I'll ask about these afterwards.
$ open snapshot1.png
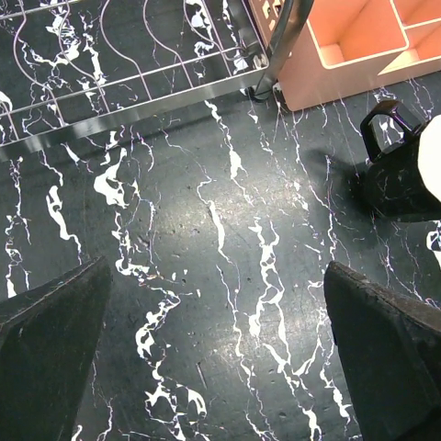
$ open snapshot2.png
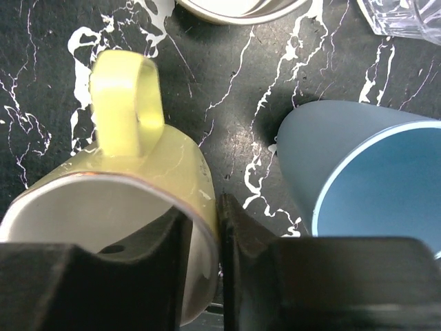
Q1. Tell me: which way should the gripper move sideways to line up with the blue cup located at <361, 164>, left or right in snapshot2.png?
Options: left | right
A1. right

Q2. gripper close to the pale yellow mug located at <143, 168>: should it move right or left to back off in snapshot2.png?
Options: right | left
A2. right

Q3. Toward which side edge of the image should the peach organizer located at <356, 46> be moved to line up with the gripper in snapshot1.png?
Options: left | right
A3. left

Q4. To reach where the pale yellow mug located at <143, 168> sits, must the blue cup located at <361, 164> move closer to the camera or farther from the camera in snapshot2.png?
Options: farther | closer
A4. closer

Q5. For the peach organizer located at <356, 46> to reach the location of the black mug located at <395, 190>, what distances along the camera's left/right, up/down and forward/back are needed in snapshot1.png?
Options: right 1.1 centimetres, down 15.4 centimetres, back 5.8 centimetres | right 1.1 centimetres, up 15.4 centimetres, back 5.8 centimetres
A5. right 1.1 centimetres, down 15.4 centimetres, back 5.8 centimetres

